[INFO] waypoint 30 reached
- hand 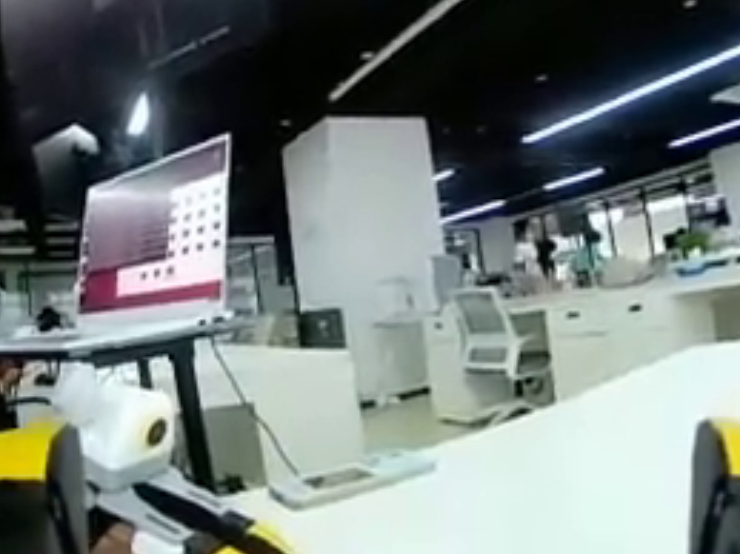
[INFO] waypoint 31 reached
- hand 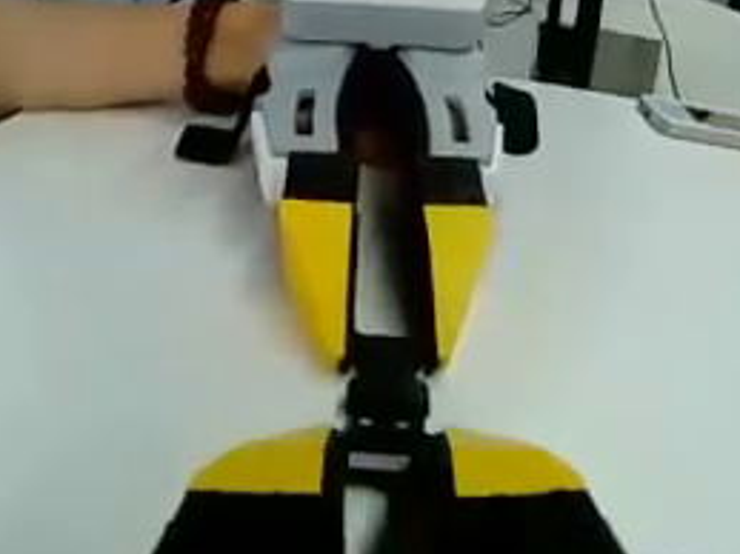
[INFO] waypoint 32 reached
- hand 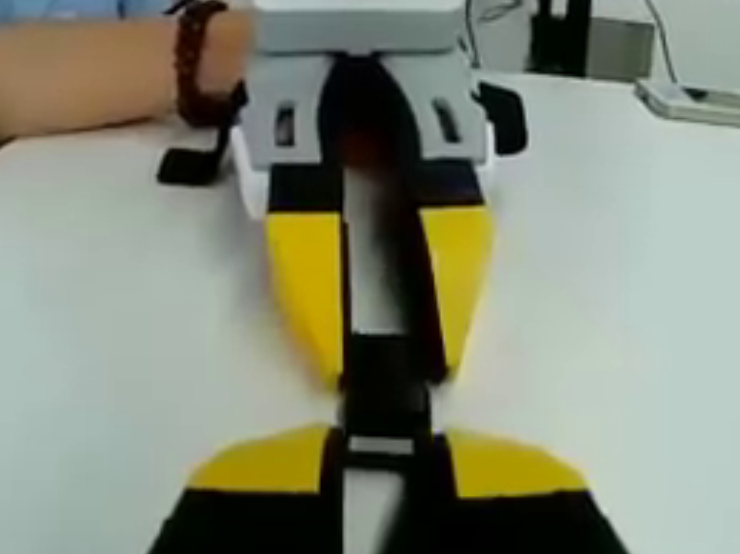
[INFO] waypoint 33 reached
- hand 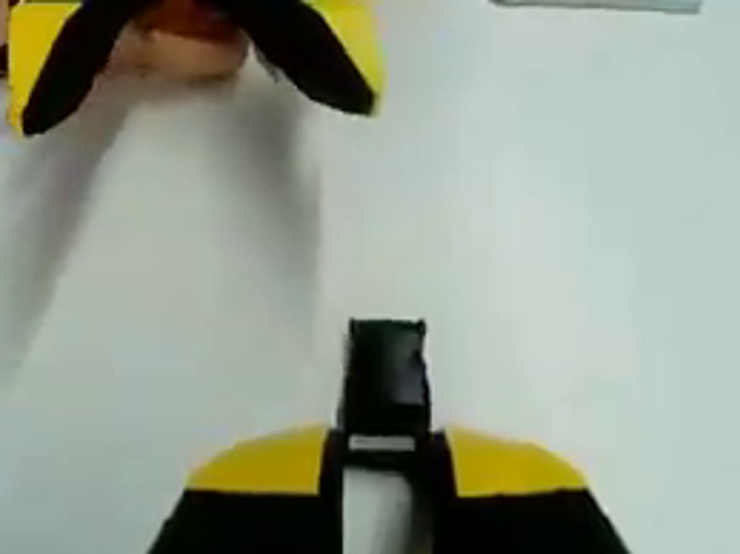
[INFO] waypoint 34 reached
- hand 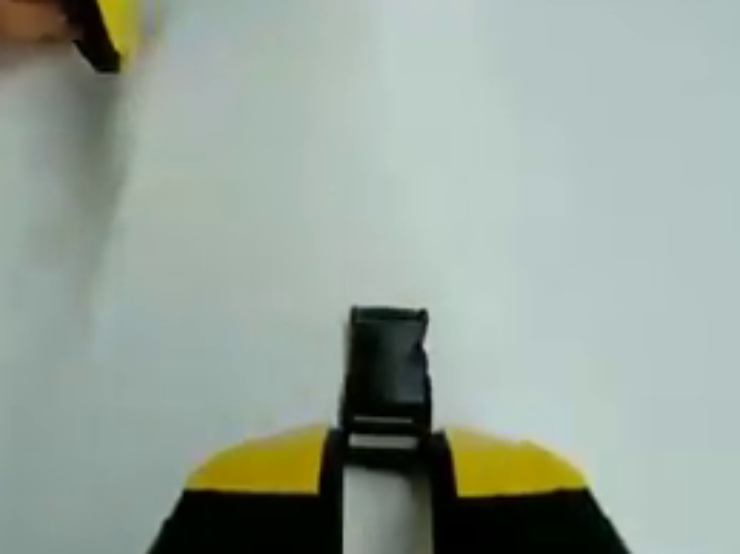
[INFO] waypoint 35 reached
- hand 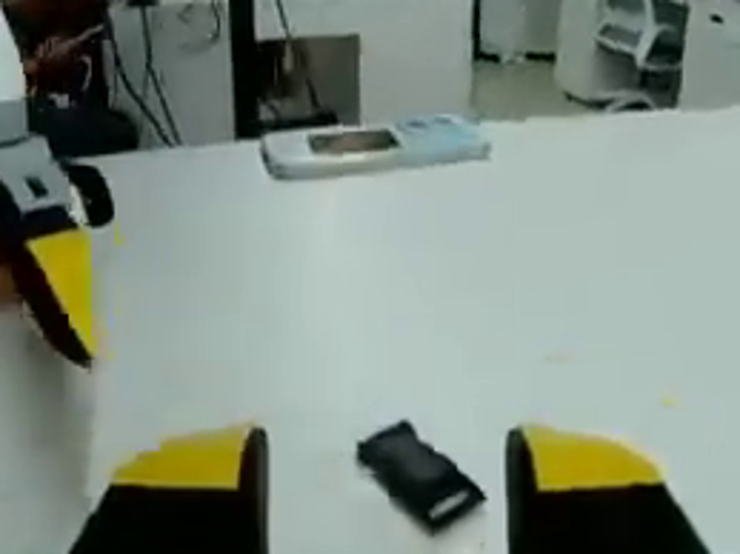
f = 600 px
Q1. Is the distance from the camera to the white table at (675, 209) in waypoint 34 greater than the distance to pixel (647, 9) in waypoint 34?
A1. no

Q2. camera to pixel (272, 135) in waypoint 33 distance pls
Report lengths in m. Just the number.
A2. 0.24

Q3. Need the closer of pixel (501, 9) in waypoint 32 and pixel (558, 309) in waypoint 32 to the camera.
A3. pixel (558, 309) in waypoint 32

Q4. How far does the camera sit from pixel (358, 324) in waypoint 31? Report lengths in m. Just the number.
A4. 0.18

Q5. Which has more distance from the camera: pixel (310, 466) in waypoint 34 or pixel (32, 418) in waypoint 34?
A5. pixel (32, 418) in waypoint 34

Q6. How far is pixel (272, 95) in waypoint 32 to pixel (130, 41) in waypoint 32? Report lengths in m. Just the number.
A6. 0.17

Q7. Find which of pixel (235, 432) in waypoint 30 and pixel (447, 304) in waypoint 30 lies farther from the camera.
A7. pixel (447, 304) in waypoint 30

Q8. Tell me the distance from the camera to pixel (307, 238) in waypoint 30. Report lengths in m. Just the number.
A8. 5.32

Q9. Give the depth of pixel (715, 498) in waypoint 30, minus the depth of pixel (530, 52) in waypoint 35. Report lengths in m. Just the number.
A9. -4.19

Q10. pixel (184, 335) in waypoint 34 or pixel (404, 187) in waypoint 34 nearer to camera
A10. pixel (184, 335) in waypoint 34

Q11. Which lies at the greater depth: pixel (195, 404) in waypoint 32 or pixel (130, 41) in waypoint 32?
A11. pixel (130, 41) in waypoint 32

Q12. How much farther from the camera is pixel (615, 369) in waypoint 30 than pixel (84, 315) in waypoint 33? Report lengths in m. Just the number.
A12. 2.57

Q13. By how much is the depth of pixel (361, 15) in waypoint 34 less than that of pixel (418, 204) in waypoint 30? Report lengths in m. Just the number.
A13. 4.86

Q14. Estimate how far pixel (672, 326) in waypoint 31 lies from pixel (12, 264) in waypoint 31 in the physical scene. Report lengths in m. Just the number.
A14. 0.23

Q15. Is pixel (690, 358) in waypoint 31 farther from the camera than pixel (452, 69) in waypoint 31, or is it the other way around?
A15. pixel (452, 69) in waypoint 31

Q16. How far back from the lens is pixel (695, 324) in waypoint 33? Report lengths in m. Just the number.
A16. 0.16

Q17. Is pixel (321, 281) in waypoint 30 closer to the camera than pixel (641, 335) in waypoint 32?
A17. no

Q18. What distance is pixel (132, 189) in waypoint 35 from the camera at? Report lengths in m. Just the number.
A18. 0.39

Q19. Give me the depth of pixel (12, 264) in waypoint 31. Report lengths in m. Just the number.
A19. 0.19

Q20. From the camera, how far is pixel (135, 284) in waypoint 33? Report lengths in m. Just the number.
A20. 0.18

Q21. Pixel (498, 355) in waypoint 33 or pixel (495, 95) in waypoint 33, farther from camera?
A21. pixel (495, 95) in waypoint 33

